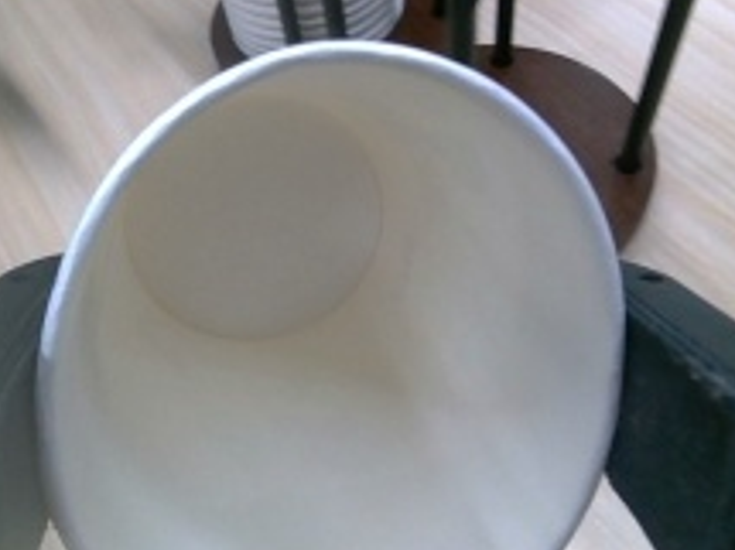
- Please tell me the depth of the point at (70,456) as seen from the camera. (in millimeters) Just the number.
= 75
- Find the distance between the cup at pixel (333,360) and the camera. (in millimeters) Just the number.
= 142
- Of the two, the point at (627,59) and the point at (285,507), which is closest to the camera?
= point at (285,507)
- depth from camera for the point at (606,199)
(in millimeters) Just the number.
= 244
- For this image, determine the depth of the point at (203,227). (in millimeters) Just the number.
= 138
- Can you tell how far the point at (100,134) is from the camera (millimeters)? Just the number.
= 301
- I need to know: is the point at (59,1) over 800 millimeters from the camera?
= No.
